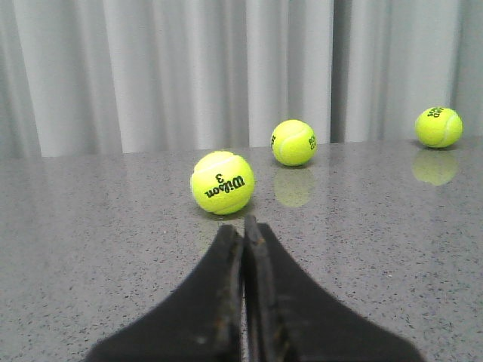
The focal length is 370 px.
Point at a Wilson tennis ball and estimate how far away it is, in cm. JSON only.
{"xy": [222, 183], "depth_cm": 36.7}
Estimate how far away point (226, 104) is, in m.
0.670
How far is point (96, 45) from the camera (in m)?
0.625
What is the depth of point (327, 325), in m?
0.062
